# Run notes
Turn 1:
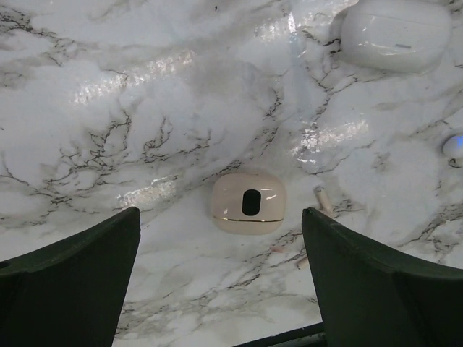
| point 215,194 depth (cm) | 20 |
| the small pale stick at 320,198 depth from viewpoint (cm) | 22 |
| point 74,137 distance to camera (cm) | 19 |
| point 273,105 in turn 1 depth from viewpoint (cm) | 20 |
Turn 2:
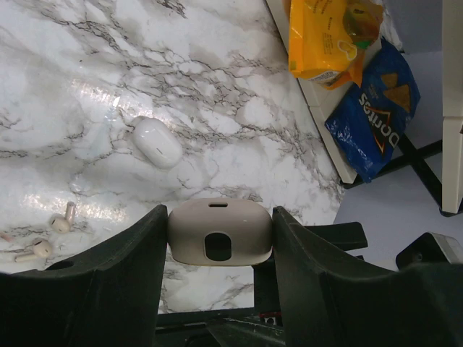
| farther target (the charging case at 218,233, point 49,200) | point 49,200 |
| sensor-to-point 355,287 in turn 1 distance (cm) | 9 |
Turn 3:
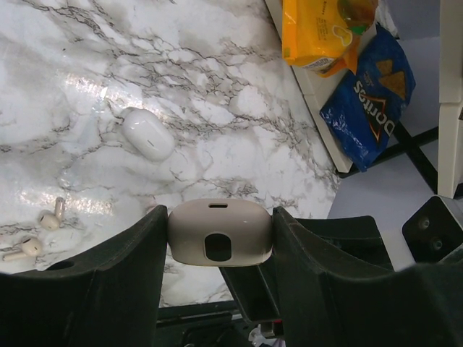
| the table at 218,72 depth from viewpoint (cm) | 37 |
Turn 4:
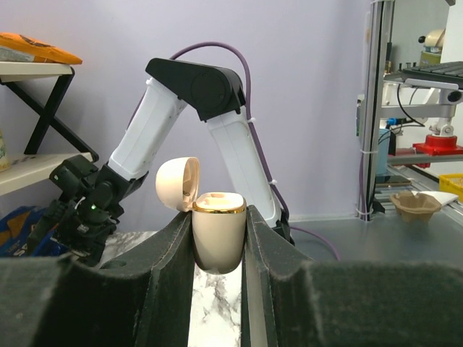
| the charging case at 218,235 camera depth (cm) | 12 |
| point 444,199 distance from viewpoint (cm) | 79 |
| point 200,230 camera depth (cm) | 12 |
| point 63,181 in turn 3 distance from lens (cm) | 28 |
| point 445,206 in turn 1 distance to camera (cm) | 23 |
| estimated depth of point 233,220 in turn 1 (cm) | 20 |
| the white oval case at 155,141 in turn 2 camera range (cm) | 32 |
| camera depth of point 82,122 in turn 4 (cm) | 75 |
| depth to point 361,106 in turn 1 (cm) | 20 |
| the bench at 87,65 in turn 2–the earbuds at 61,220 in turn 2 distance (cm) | 16 |
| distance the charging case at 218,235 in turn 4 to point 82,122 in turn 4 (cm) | 76 |
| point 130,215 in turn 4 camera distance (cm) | 83 |
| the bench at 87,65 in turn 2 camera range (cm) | 27 |
